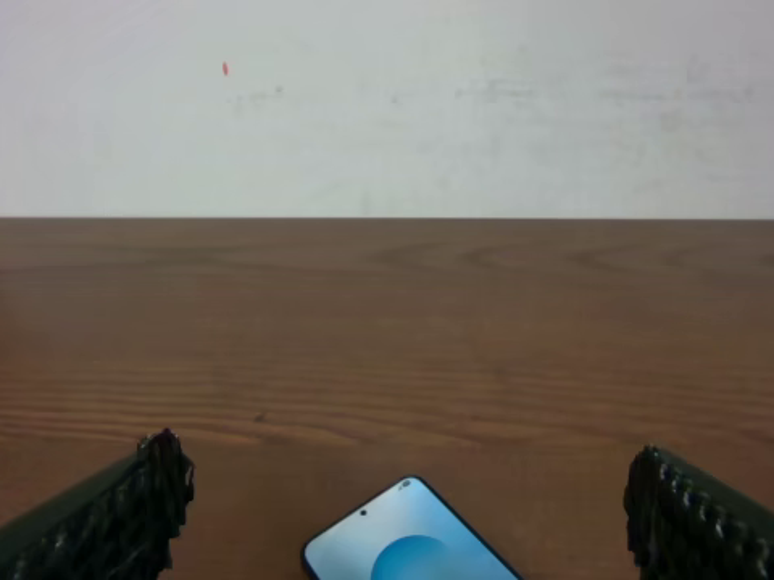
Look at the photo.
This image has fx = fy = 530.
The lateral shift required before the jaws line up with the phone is 3 mm to the left.
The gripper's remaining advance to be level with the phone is 108 mm.
